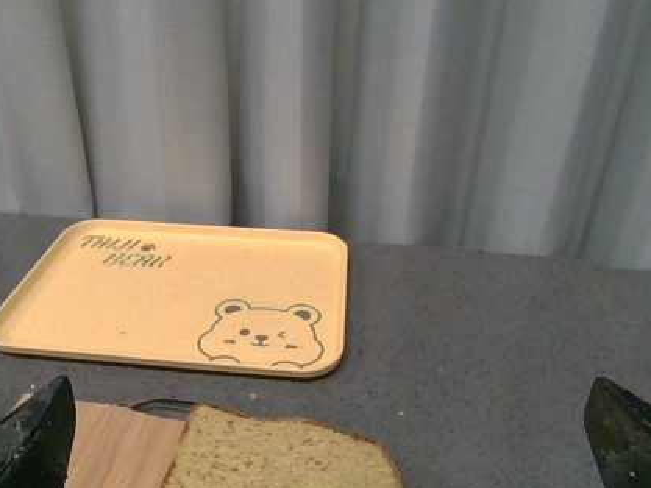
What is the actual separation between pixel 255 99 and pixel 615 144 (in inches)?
14.72

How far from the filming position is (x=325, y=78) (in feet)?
2.067

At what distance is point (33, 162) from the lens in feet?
2.183

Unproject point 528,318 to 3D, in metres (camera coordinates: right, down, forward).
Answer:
(0.186, 0.069, 0.593)

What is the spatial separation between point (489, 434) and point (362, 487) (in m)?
0.125

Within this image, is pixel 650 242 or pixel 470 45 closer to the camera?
pixel 470 45

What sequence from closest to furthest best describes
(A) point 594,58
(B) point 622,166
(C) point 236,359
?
(C) point 236,359
(A) point 594,58
(B) point 622,166

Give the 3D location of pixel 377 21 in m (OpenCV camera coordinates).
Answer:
(0.049, -0.218, 0.615)

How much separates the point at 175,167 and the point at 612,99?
0.449 meters

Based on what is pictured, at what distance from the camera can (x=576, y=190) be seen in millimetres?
676

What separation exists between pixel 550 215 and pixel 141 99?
1.454ft

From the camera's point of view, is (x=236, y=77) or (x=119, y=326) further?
(x=236, y=77)

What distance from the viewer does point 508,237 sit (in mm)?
703

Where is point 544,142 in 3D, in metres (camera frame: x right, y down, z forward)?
(0.216, -0.101, 0.642)

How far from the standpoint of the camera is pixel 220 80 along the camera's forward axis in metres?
0.631

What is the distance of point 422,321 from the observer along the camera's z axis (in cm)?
58.1

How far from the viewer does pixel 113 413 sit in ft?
1.371

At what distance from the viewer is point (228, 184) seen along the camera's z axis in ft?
2.270

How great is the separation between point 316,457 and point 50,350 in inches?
9.61

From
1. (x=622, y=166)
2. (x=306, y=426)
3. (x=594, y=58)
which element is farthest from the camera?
(x=622, y=166)

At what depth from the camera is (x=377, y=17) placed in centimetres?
61.4

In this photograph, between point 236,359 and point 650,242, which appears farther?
point 650,242

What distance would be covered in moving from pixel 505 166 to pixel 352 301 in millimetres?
223
